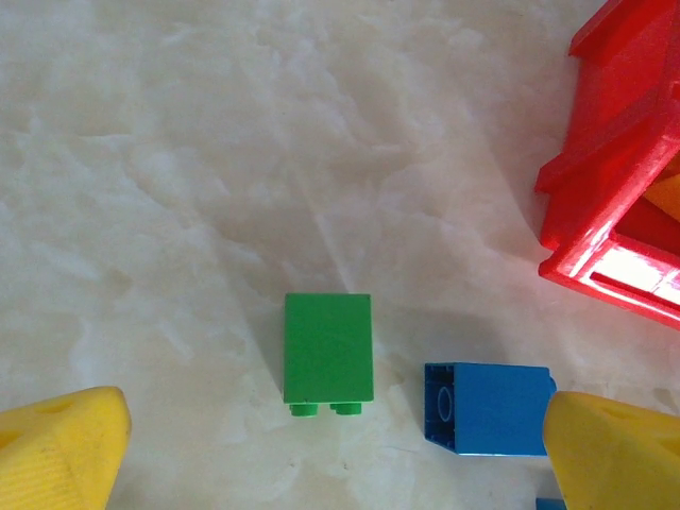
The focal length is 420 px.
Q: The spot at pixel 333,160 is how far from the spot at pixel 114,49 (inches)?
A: 4.7 inches
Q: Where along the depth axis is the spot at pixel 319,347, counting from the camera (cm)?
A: 14.7 centimeters
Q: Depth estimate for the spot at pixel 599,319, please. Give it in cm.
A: 20.0 centimeters
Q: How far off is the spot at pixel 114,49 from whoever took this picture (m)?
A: 0.199 meters
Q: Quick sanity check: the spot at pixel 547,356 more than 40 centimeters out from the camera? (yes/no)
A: No
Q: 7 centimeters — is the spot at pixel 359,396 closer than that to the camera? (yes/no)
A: No
